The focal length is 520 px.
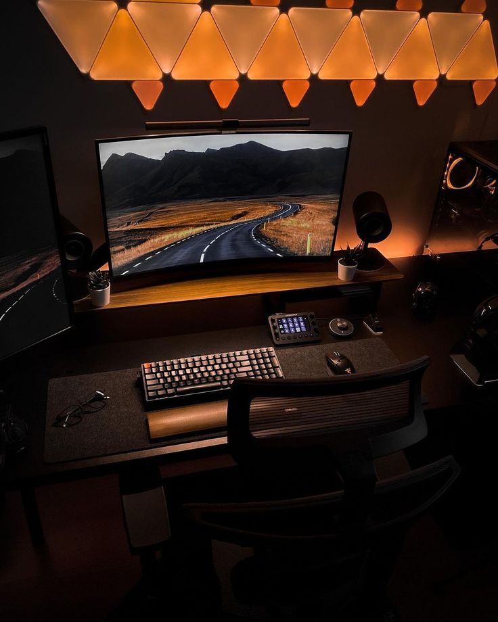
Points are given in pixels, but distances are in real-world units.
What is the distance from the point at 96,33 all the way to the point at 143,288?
31.4 inches

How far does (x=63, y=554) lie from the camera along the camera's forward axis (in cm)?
189

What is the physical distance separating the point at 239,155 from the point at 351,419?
1.07 m

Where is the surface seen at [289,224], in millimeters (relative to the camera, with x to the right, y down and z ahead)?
(144, -307, 1851)

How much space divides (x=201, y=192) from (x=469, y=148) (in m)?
1.07

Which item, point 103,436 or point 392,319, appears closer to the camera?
point 103,436

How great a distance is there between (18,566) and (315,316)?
137 cm

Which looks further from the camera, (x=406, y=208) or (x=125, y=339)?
(x=406, y=208)

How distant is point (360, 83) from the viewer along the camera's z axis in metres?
1.87

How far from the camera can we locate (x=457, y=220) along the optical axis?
2180 mm

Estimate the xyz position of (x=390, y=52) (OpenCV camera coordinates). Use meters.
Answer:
(0.49, -0.90, 1.83)

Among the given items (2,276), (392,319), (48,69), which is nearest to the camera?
(2,276)

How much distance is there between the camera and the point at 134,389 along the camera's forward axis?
156cm

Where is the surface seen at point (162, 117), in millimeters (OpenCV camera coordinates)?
(-292, -650, 1765)

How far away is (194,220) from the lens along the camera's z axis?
1.74 m

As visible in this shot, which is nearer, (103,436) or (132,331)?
(103,436)

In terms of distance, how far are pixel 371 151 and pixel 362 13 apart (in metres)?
0.48

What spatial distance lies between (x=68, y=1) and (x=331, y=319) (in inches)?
50.6

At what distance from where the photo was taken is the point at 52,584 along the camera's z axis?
1.81 metres

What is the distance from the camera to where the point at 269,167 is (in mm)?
1717

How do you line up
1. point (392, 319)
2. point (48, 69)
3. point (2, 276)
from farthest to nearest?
point (392, 319)
point (48, 69)
point (2, 276)

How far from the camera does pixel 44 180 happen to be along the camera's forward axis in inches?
52.7

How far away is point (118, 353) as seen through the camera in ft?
5.61
